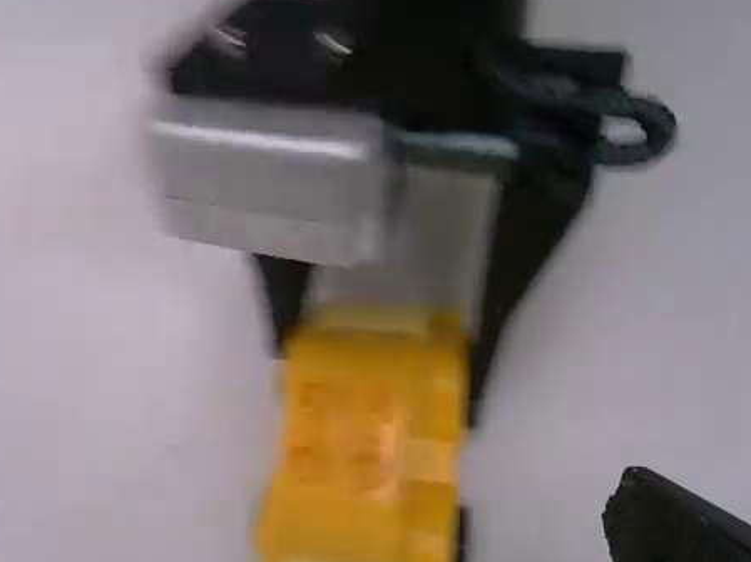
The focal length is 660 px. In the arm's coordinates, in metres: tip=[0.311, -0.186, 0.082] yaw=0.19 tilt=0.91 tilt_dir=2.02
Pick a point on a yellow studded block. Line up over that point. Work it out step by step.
Yellow studded block: at (360, 510)
Spot straight below the gripper: (382, 521)
Gap right in the picture: about -0.005 m
Gap up in the picture: about 0.003 m
Picture right, in the arm's axes = (cos(yaw), sin(yaw)) = (cos(0.19), sin(0.19)) = (0.982, 0.189)
Picture up, in the arm's axes = (-sin(yaw), cos(yaw)) = (-0.189, 0.982)
Move = gap right * picture right + gap up * picture up = -0.005 * (0.982, 0.189) + 0.003 * (-0.189, 0.982) = (-0.005, 0.002) m
Goal = tip + move = (0.311, -0.186) + (-0.005, 0.002) = (0.306, -0.184) m
Length of the move = sqrt((-0.005)^2 + 0.002^2) = 0.005 m
Already lined up (within 0.02 m)? 0.005 < 0.02, so yes
